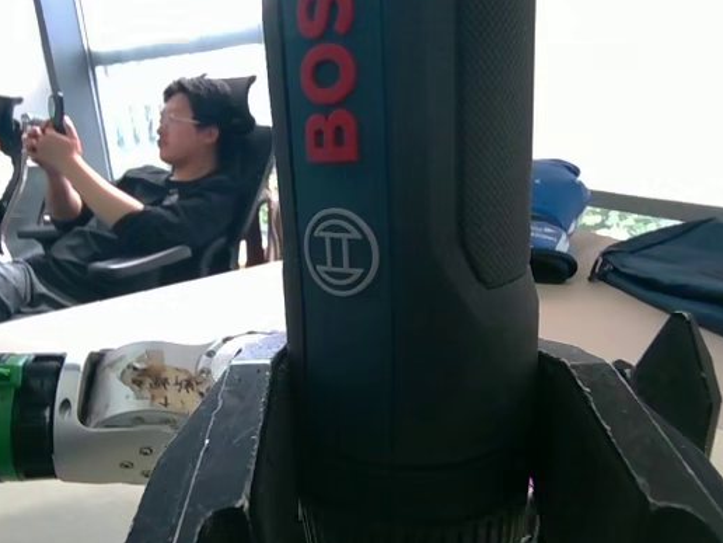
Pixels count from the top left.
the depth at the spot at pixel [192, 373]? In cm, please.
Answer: 25.1 centimeters
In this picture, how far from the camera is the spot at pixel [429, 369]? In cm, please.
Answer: 6.9 centimeters
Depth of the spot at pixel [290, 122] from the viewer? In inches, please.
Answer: 2.7 inches
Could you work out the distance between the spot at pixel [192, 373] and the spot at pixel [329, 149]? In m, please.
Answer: 0.208 meters
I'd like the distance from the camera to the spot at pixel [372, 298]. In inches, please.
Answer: 2.7 inches
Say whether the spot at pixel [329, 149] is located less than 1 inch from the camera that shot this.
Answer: No
